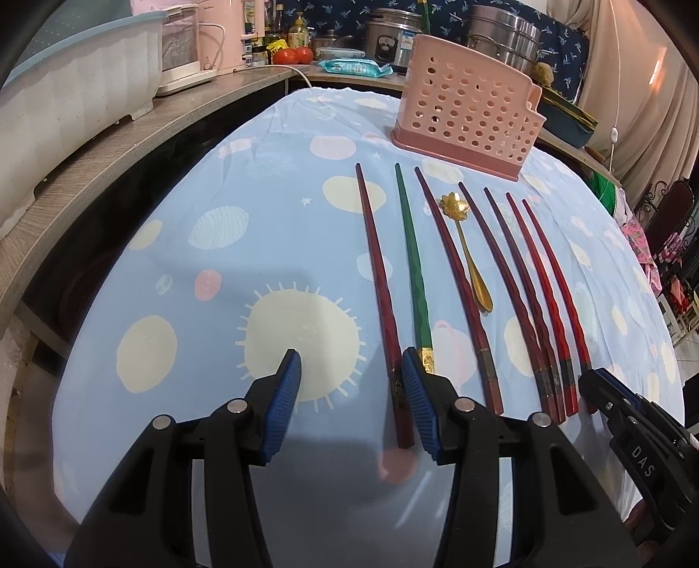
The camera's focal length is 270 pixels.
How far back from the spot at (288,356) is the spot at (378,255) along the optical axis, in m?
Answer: by 0.061 meters
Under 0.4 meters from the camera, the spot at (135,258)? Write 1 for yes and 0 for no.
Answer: 1
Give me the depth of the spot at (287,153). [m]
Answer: Estimated at 0.248 meters.
